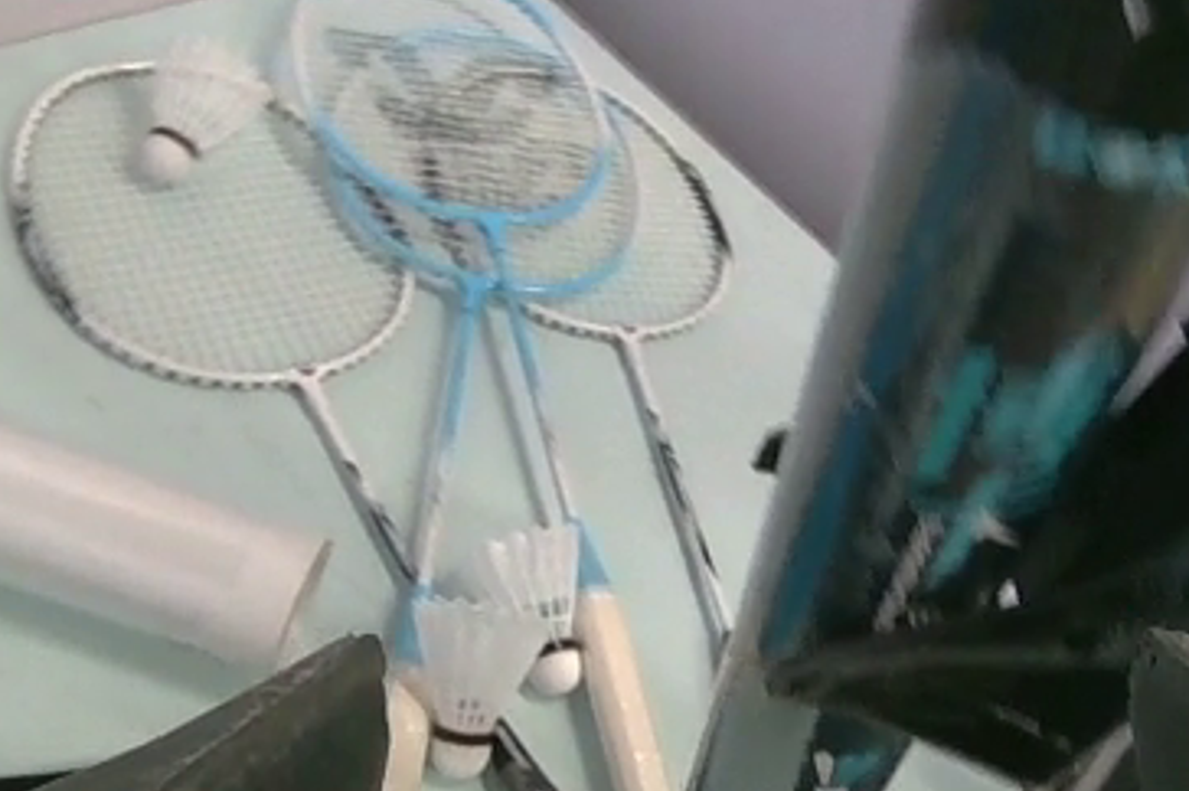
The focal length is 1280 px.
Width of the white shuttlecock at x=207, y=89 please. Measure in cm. 5 cm
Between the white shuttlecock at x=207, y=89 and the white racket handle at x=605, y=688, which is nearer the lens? The white racket handle
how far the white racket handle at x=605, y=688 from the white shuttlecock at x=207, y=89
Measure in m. 0.42 m
